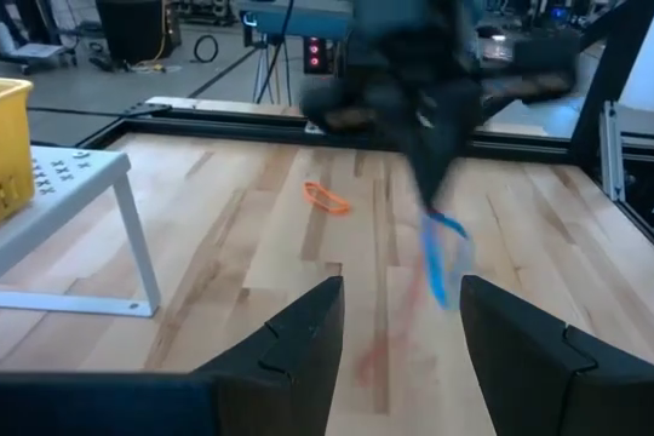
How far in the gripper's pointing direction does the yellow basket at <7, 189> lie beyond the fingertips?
3.1in
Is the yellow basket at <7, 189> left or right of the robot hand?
Left
